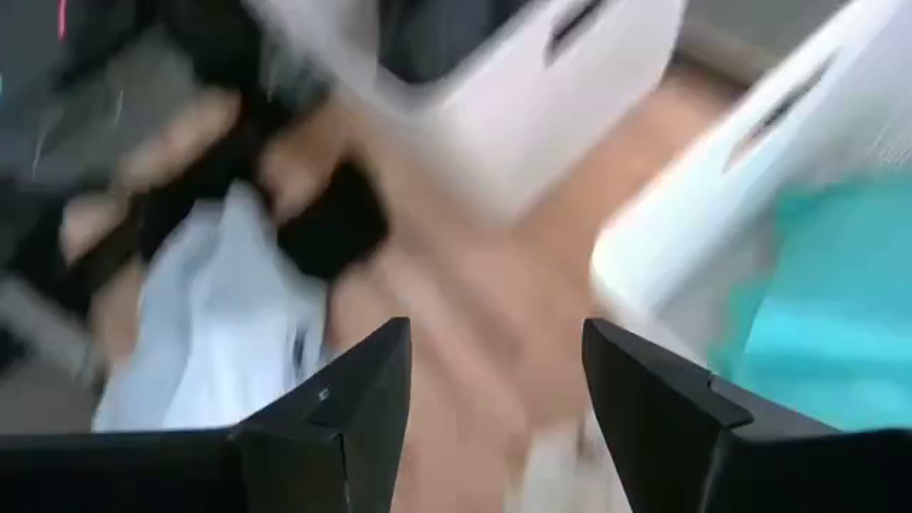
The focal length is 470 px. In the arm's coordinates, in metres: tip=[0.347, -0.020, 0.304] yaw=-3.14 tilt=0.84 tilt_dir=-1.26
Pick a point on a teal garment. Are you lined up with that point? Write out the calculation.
Teal garment: at (821, 356)
Going straight down, the gripper lands at: (597, 432)
Gap right in the picture: about 0.139 m
Gap up in the picture: about 0.032 m
Picture right, in the arm's axes = (cos(yaw), sin(yaw)) = (cos(-3.14), sin(-3.14)) = (-1.000, -0.002)
Picture up, in the arm's axes = (-sin(yaw), cos(yaw)) = (0.002, -1.000)
Move = gap right * picture right + gap up * picture up = 0.139 * (-1.000, -0.002) + 0.032 * (0.002, -1.000) = (-0.139, -0.032) m
Goal = tip + move = (0.347, -0.020) + (-0.139, -0.032) = (0.208, -0.052) m
Length of the move = sqrt((-0.139)^2 + (-0.032)^2) = 0.143 m
Lined up (within 0.02 m)? 0.143 >= 0.02, so no
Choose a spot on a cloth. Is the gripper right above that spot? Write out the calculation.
Cloth: at (232, 311)
Going straight down, the gripper lands at: (597, 432)
Gap right in the picture: about -0.341 m
Gap up in the picture: about 0.117 m
Picture right, in the arm's axes = (cos(yaw), sin(yaw)) = (cos(-3.14), sin(-3.14)) = (-1.000, -0.002)
Picture up, in the arm's axes = (-sin(yaw), cos(yaw)) = (0.002, -1.000)
Move = gap right * picture right + gap up * picture up = -0.341 * (-1.000, -0.002) + 0.117 * (0.002, -1.000) = (0.341, -0.116) m
Goal = tip + move = (0.347, -0.020) + (0.341, -0.116) = (0.688, -0.136) m
Length of the move = sqrt(0.341^2 + (-0.116)^2) = 0.360 m
Lined up (within 0.02 m)? 0.360 >= 0.02, so no
